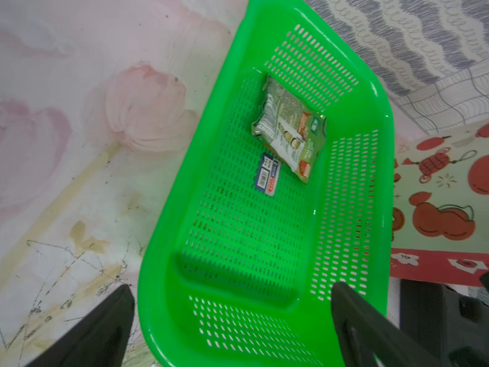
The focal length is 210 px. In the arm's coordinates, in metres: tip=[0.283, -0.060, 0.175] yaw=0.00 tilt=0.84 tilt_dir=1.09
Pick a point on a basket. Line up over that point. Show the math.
Basket: at (247, 256)
Going straight down, the gripper lands at: (170, 260)
Error right in the picture: about 0.098 m
Error up in the picture: about 0.000 m
Picture right, in the arm's axes = (cos(yaw), sin(yaw)) = (cos(0.00), sin(0.00)) = (1.000, 0.000)
Picture up, in the arm's axes = (-sin(yaw), cos(yaw)) = (0.000, 1.000)
Move = error right * picture right + error up * picture up = 0.098 * (1.000, 0.000) + 0.000 * (0.000, 1.000) = (0.098, 0.000) m
Goal = tip + move = (0.283, -0.060) + (0.098, 0.000) = (0.381, -0.060) m
Length of the move = sqrt(0.098^2 + 0.000^2) = 0.098 m
Lined up to begin with (within 0.02 m)? 0.098 >= 0.02, so no
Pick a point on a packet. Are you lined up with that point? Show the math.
Packet: at (290, 128)
Going straight down, the gripper lands at: (170, 260)
Error right in the picture: about 0.169 m
Error up in the picture: about 0.178 m
Picture right, in the arm's axes = (cos(yaw), sin(yaw)) = (cos(0.00), sin(0.00)) = (1.000, 0.000)
Picture up, in the arm's axes = (-sin(yaw), cos(yaw)) = (0.000, 1.000)
Move = error right * picture right + error up * picture up = 0.169 * (1.000, 0.000) + 0.178 * (0.000, 1.000) = (0.169, 0.178) m
Goal = tip + move = (0.283, -0.060) + (0.169, 0.178) = (0.452, 0.118) m
Length of the move = sqrt(0.169^2 + 0.178^2) = 0.245 m
Lined up (within 0.02 m)? 0.245 >= 0.02, so no
